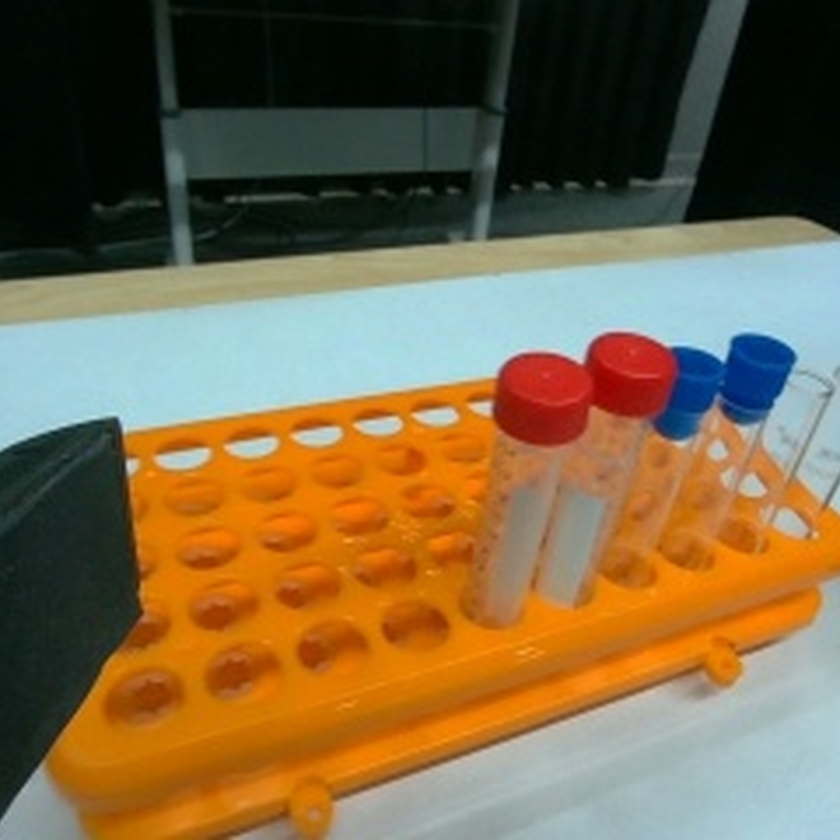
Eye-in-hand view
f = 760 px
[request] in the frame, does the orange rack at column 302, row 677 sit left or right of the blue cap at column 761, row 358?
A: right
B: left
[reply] B
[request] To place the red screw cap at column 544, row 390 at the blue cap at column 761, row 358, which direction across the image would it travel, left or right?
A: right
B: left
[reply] A
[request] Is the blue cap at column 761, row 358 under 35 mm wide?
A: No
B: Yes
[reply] B
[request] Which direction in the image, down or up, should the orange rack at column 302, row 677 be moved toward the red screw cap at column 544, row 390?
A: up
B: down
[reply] A
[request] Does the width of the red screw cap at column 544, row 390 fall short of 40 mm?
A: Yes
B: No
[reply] A
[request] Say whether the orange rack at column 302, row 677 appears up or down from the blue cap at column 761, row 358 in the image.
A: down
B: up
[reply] A
